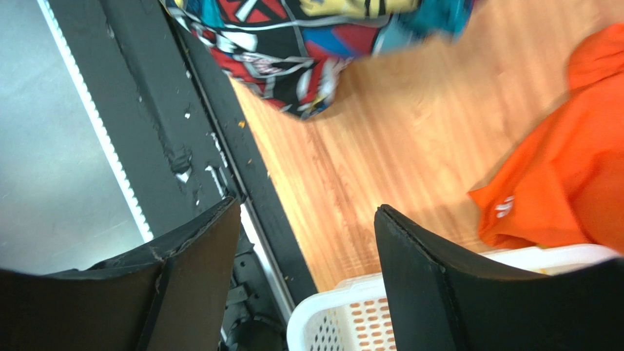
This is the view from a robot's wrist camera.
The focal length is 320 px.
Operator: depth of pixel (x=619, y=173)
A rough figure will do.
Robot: approximately 259 millimetres
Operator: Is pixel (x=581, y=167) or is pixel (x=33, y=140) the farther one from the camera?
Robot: pixel (x=33, y=140)
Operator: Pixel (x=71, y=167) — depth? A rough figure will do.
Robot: approximately 365 millimetres
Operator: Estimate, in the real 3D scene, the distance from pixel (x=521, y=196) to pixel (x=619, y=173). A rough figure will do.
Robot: approximately 76 millimetres
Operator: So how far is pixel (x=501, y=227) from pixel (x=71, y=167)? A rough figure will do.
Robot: approximately 464 millimetres
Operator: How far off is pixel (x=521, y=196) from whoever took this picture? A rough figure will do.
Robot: approximately 273 millimetres
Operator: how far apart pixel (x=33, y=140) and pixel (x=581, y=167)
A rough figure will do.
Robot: approximately 578 millimetres
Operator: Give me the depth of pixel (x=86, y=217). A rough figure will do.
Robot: approximately 370 millimetres
